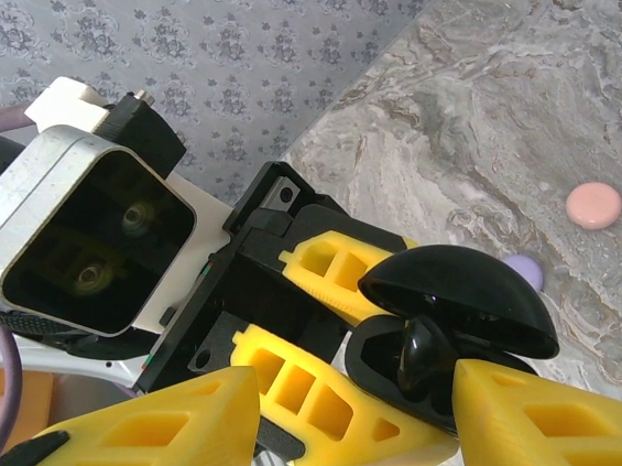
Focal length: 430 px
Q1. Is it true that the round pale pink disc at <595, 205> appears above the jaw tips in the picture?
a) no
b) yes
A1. b

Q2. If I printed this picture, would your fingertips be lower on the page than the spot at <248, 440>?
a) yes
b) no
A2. b

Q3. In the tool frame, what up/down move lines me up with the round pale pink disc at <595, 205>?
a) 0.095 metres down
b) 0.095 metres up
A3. a

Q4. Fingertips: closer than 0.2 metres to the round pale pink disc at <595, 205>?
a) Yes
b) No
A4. b

